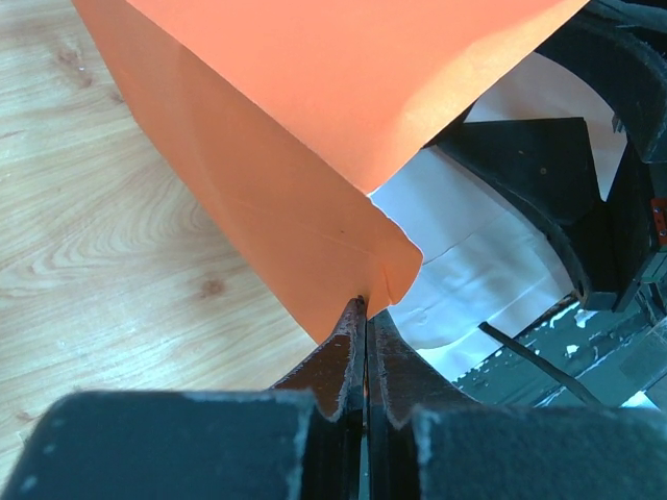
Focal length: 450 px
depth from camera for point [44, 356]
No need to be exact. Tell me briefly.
Approximately 11 in.

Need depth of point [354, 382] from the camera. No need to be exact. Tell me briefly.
Its depth is about 3 in.

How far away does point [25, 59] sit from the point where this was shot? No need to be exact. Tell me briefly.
Point [25, 59] sits about 12 in away.

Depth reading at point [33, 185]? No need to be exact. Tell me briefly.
Approximately 12 in.

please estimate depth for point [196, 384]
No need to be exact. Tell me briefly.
Estimated at 12 in.

